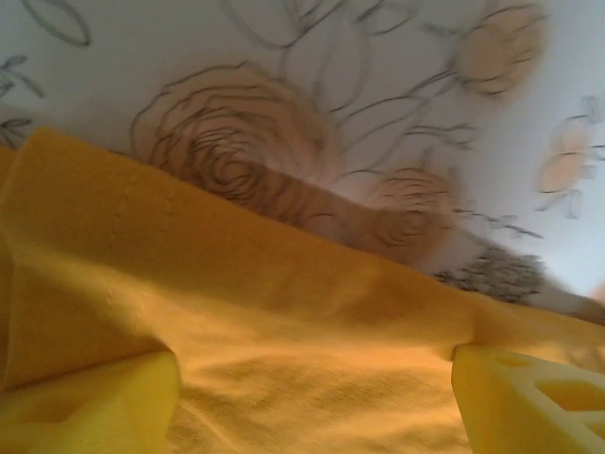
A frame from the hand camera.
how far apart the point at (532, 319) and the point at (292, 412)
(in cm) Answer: 7.5cm.
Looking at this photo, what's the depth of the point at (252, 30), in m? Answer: 0.060m.
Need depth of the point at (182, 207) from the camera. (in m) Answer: 0.065m.
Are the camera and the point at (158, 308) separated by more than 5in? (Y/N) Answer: N.
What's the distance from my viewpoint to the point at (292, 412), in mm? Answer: 98mm.
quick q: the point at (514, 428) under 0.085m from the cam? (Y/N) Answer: Y.
